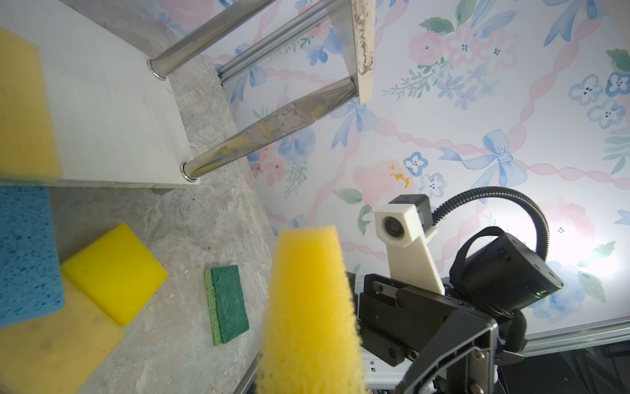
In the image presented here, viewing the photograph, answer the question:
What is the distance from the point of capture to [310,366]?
6.7 cm

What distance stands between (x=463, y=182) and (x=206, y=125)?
26.89 inches

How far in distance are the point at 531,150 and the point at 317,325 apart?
748mm

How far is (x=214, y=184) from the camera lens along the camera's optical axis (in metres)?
0.493

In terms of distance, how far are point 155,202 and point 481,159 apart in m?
0.743

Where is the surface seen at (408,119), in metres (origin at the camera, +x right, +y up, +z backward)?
(0.283, 0.222, -0.629)

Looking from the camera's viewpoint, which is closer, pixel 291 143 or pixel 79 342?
pixel 79 342

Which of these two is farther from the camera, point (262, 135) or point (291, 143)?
point (291, 143)

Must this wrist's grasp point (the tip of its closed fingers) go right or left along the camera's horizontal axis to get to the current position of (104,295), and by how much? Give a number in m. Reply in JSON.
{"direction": "left", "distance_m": 0.211}

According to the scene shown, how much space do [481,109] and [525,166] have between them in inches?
6.84

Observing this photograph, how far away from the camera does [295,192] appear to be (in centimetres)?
73.1

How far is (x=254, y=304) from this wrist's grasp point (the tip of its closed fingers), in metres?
0.440

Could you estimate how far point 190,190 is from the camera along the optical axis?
0.419 metres

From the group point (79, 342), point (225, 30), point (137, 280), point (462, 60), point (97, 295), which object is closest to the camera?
point (79, 342)

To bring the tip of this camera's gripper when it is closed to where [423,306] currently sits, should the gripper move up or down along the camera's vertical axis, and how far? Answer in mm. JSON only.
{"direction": "down", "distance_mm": 30}

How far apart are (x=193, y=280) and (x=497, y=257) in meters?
0.400

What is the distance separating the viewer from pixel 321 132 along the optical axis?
27.50 inches

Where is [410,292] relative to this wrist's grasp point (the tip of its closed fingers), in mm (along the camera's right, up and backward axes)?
(89, -22, -98)

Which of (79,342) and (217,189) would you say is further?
(217,189)

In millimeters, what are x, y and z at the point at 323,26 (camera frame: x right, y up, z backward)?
(41, 503, -674)

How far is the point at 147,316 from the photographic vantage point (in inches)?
11.04

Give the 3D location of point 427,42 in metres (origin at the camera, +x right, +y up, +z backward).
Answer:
(0.324, 0.413, -0.608)

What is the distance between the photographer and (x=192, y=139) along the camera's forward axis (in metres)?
0.474

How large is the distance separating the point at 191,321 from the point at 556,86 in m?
0.910

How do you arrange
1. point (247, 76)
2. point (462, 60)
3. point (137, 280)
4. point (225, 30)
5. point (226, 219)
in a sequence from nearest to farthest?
1. point (137, 280)
2. point (225, 30)
3. point (226, 219)
4. point (462, 60)
5. point (247, 76)

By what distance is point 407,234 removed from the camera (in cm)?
18.2

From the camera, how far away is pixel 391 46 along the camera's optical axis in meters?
0.632
